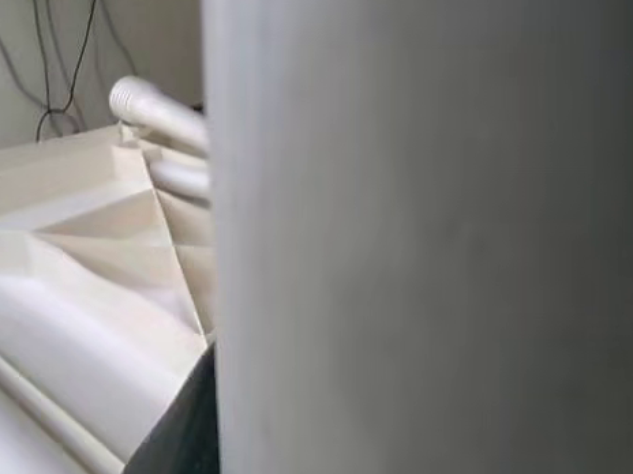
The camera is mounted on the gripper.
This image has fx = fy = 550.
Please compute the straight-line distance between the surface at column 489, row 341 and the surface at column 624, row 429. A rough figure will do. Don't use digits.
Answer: two centimetres
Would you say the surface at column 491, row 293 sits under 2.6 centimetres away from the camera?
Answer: no
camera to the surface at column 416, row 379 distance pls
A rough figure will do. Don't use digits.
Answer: six centimetres
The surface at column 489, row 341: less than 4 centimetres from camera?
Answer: no
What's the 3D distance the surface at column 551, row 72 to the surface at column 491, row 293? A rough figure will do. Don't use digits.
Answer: two centimetres
